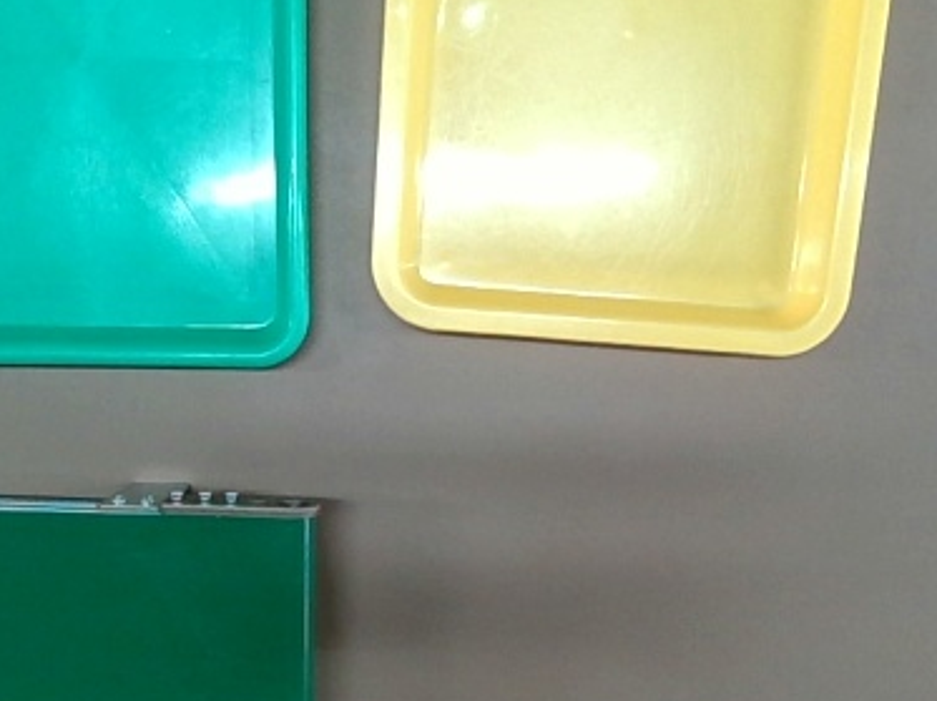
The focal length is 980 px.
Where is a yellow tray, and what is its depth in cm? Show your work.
Pixel: (634, 38)
Edges: (385, 77), (872, 104)
Size in the image = √((872 - 385)² + (104 - 77)²) = 488 px
Real size ≈ 26.3 cm
Distance = focal length · real size / size in the image = 980 · 26.3 / 488 = 52.8 cm
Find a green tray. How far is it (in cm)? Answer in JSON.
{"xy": [69, 26], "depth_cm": 53.4}
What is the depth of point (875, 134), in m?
0.546
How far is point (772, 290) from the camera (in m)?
0.561
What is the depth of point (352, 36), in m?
0.535
